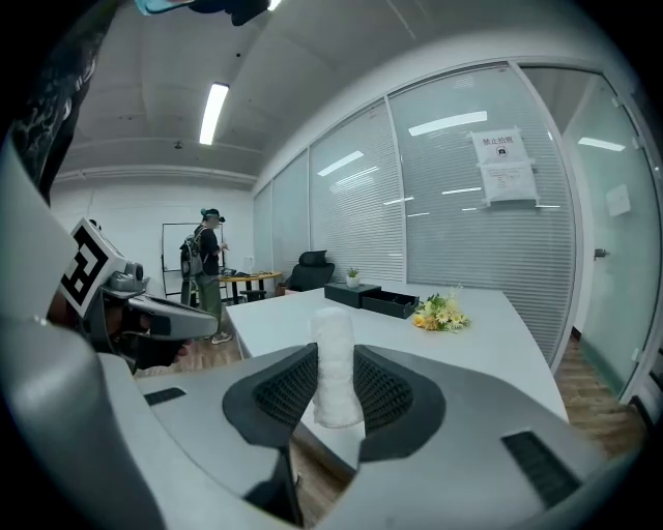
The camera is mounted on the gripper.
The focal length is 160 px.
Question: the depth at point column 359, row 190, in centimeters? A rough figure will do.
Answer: Around 130 cm.

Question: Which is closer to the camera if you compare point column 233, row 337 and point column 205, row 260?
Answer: Point column 205, row 260.

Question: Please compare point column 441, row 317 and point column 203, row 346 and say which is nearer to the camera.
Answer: Point column 441, row 317.

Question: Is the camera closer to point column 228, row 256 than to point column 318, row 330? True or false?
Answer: False.

